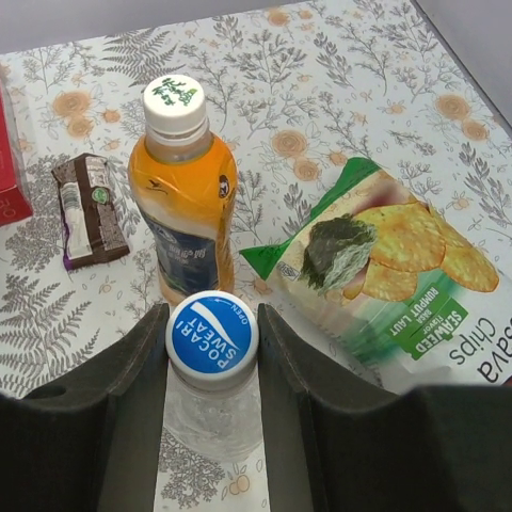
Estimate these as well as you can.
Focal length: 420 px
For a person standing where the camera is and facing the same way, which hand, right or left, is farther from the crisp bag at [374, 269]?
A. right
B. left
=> B. left
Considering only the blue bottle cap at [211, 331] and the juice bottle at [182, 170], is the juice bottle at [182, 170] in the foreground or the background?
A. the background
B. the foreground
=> A. the background
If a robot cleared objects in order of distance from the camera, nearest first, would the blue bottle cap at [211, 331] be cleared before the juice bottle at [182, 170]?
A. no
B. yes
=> B. yes
